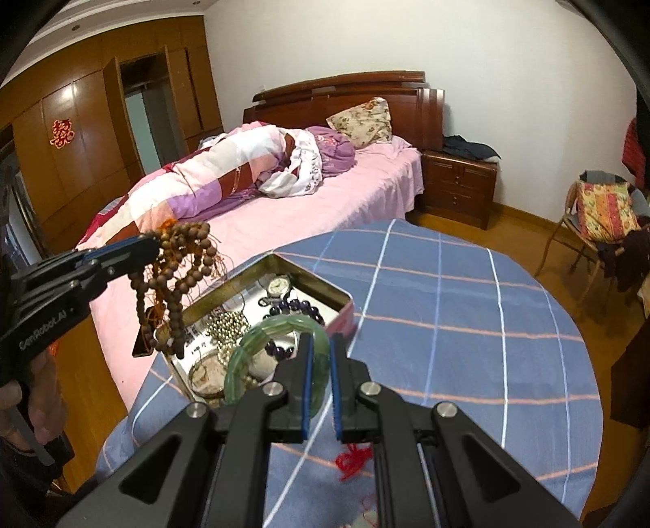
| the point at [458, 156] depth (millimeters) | 1319 |
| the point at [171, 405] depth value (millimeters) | 215 |
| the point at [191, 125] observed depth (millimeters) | 2270 |
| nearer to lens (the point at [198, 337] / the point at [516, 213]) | point at [198, 337] |
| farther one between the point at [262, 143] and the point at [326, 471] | point at [262, 143] |
